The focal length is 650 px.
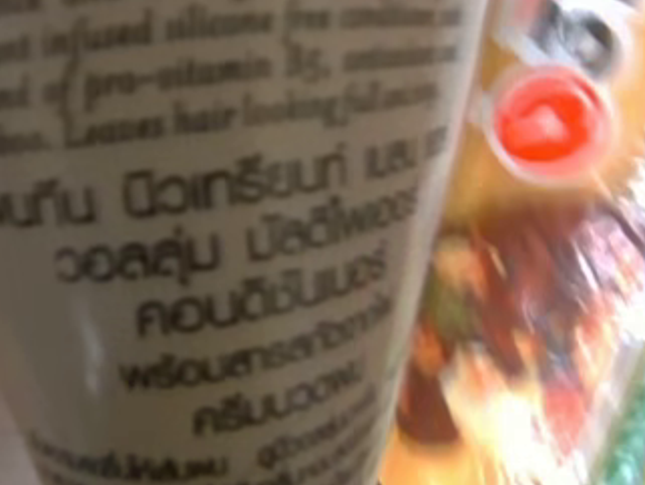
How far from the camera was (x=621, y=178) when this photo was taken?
0.12m

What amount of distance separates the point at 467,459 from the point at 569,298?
0.04 meters

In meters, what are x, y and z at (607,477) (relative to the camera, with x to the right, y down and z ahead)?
(0.055, 0.046, 0.136)

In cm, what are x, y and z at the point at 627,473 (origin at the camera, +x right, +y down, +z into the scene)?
(5.9, 4.5, 13.8)

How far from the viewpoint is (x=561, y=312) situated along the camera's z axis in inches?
5.00

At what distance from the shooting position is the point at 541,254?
127 mm

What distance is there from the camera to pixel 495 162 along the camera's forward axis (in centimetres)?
12.7

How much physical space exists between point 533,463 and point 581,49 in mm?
78

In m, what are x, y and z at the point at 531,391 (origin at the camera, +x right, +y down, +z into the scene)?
(0.039, 0.028, 0.131)

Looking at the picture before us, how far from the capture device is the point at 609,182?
0.12 m

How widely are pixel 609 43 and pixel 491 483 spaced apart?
8.6cm

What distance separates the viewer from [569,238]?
12.5 cm

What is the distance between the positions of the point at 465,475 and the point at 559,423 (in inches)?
0.85

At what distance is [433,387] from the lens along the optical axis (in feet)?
0.45

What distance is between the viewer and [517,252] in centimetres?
12.8

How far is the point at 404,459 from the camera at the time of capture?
0.470 ft
